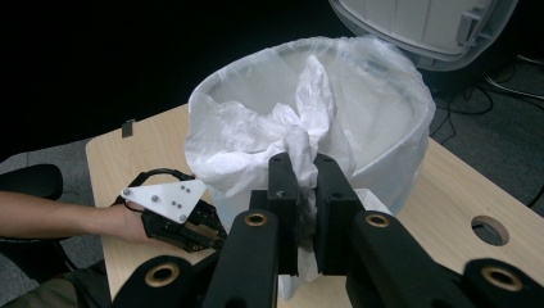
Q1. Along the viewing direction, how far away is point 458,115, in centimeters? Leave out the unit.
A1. 158

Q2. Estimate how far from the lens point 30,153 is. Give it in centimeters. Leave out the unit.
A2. 148

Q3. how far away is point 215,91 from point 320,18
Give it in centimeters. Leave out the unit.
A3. 138

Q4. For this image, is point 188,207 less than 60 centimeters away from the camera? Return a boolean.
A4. True

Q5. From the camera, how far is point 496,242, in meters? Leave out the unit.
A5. 0.42

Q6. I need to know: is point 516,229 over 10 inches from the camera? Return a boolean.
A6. True

